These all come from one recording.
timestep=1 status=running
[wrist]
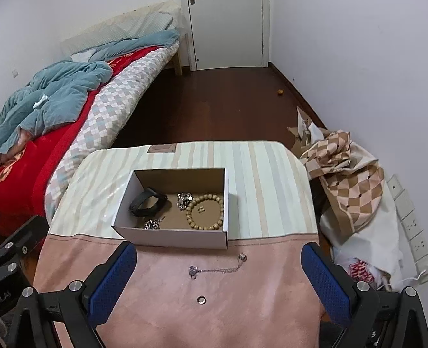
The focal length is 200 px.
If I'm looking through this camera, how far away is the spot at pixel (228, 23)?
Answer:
175.3 centimeters
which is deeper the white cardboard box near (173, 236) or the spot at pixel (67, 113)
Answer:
The spot at pixel (67, 113)
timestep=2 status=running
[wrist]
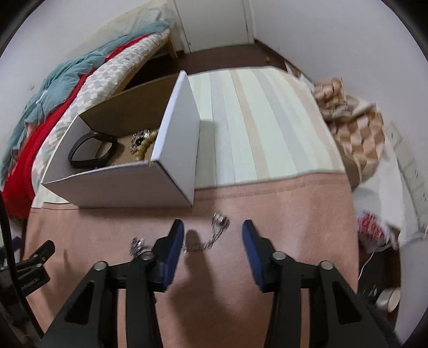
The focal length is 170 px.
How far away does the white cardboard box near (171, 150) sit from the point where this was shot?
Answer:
10.2 centimeters
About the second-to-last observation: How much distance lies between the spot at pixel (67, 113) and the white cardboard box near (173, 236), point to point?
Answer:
67.9 centimeters
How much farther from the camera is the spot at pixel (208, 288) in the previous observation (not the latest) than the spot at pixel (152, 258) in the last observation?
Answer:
20.2 centimeters
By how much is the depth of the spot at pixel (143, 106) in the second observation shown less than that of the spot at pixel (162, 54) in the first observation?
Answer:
111.9 centimeters
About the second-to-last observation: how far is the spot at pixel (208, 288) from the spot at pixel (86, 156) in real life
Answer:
52.9 centimeters
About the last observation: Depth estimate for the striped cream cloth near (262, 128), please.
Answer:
17.8 centimeters
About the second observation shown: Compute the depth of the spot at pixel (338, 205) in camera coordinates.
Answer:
12.1 centimeters
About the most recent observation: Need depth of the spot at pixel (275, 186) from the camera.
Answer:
14.3 centimeters
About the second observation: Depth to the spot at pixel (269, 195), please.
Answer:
14.0 centimeters
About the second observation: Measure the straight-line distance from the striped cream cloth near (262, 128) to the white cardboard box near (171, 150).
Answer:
12.0 centimeters
